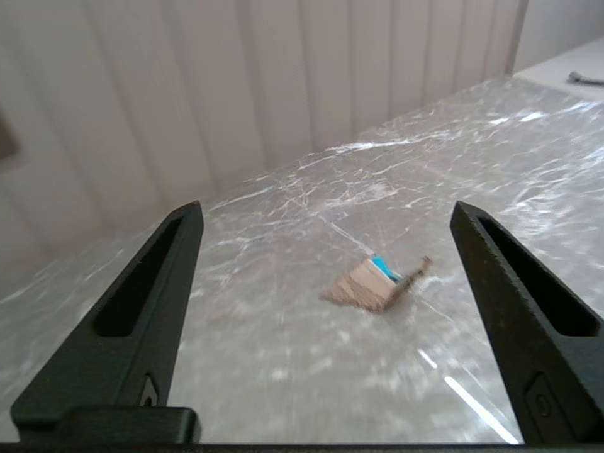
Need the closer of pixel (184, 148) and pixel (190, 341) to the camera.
pixel (190, 341)

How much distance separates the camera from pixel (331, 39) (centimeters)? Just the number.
58.2

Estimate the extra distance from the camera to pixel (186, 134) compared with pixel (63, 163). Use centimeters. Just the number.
7.0

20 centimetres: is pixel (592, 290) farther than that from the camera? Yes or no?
yes

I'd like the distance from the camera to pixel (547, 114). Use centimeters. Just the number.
68.4

